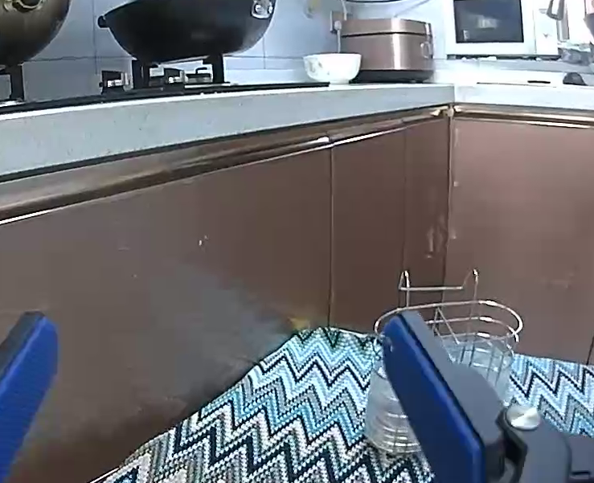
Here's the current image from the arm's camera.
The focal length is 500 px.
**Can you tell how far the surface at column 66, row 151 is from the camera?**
Roughly 0.356 meters.

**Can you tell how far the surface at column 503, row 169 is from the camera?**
Roughly 1.136 meters.

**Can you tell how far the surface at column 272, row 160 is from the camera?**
Roughly 0.590 meters.

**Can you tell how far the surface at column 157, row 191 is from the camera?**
Roughly 0.449 meters.

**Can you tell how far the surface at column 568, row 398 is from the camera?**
Roughly 0.516 meters.

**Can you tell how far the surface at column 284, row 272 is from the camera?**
Roughly 0.653 meters.

